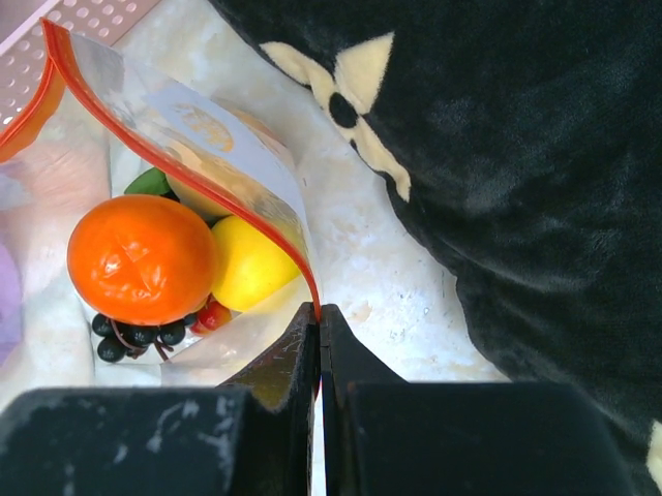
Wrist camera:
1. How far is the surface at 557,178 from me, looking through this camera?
21 cm
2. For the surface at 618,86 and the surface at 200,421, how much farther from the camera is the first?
15 cm
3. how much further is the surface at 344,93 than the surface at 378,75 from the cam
5 cm
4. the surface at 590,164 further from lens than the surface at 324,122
No
